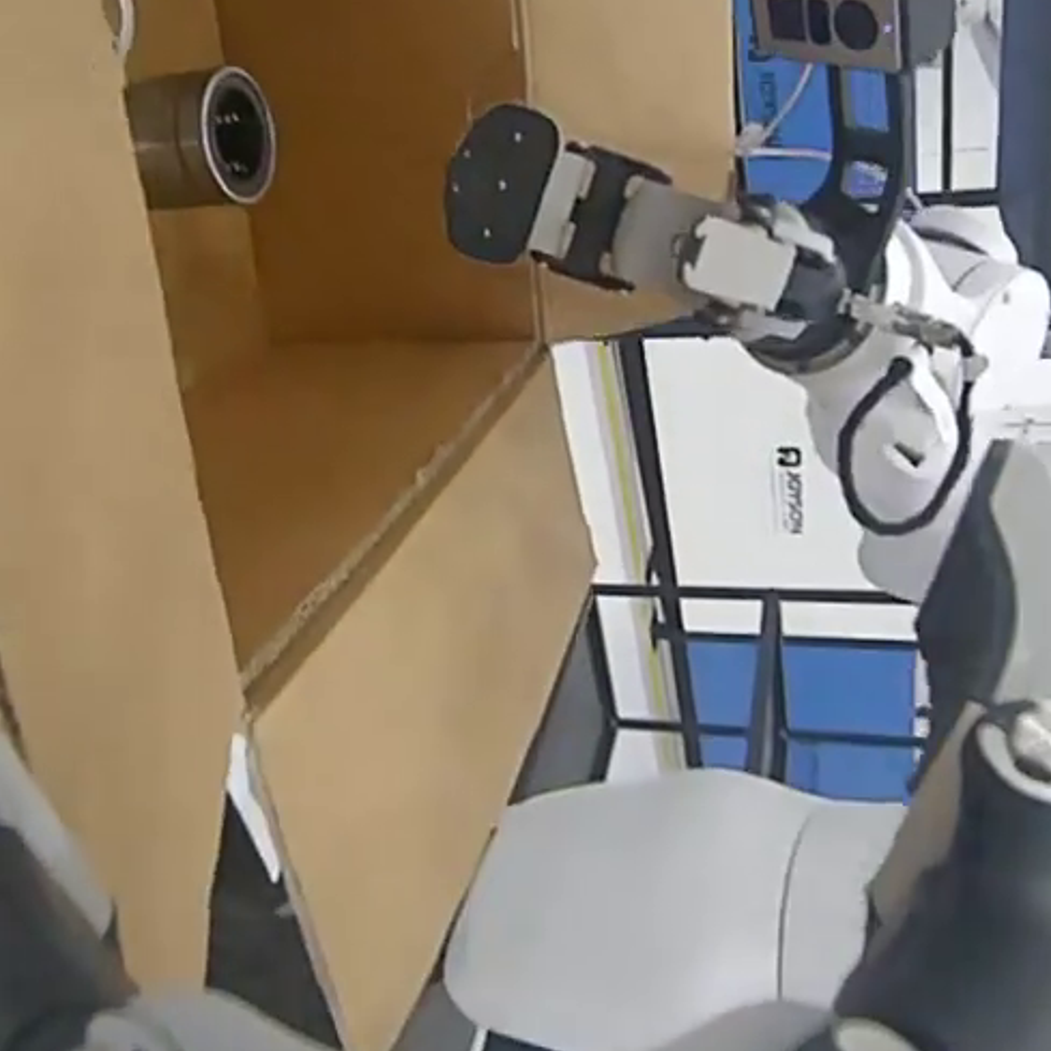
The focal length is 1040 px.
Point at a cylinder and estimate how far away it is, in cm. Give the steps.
Position in the image: (203, 130)
Endpoints: (193, 71), (211, 205)
Apparent size = sqrt((211 - 193)**2 + (205 - 71)**2) = 135 px
Physical size ~ 5.1 cm
Depth = focal length * physical size / apparent size = 1040 * 5.1 / 135 = 39.3 cm
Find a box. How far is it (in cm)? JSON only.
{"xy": [308, 357], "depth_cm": 51.6}
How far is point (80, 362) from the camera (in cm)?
15.6
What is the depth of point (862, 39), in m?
0.343
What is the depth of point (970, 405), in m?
0.401
